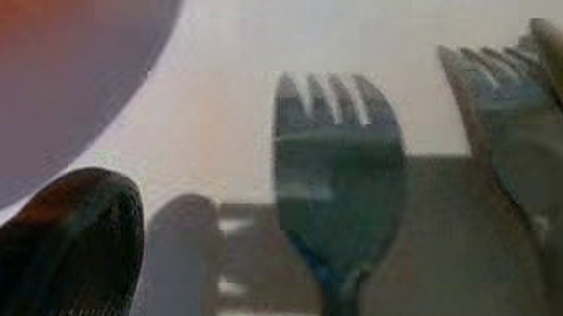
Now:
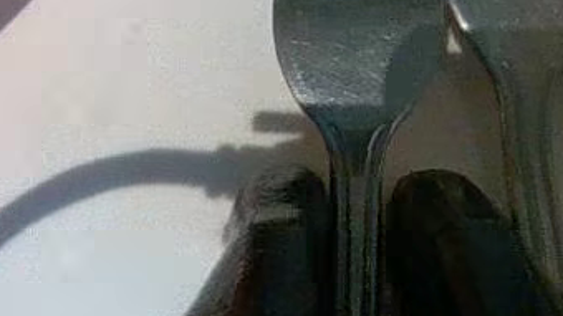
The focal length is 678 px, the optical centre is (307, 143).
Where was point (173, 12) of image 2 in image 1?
[243, 154]
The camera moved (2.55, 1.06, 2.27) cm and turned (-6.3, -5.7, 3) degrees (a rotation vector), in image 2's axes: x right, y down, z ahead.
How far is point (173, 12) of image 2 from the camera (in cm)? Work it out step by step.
Match in image 1: (243, 154)
Lens distortion: small
Corrected for the turn = (243, 154) rotated by (6.3, 5.7, -3) degrees = (309, 81)
Parallax in x = 309 − 173 = 136 px
Pixels from centre = 309 − 307 = 2 px
Depth = (focal length × move right − pixels from centre × move ahead) / parallax = (678 × 2.55 − 2 × 2.27) / 136 = (1728.9 − 4.54) / 136 = 1724.36 / 136 = 12.7 cm
